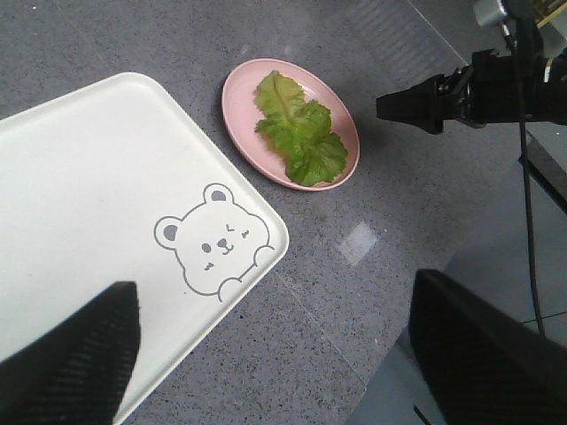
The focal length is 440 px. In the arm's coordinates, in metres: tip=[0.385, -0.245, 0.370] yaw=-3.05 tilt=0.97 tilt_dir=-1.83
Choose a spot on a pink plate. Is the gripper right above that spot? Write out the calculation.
Pink plate: at (241, 112)
Where the gripper would land: (95, 394)
Offset right in the picture ~ 0.111 m
Offset up in the picture ~ 0.321 m
Picture right, in the arm's axes = (cos(yaw), sin(yaw)) = (cos(-3.05), sin(-3.05)) = (-0.996, -0.091)
Picture up, in the arm's axes = (-sin(yaw), cos(yaw)) = (0.091, -0.996)
Move = offset right * picture right + offset up * picture up = 0.111 * (-0.996, -0.091) + 0.321 * (0.091, -0.996) = (-0.081, -0.330) m
Target = tip + move = (0.385, -0.245) + (-0.081, -0.330) = (0.304, -0.575) m
Distance to move = sqrt((-0.081)**2 + (-0.330)**2) = 0.340 m
Lined up (within 0.02 m)? 0.340 >= 0.02, so no
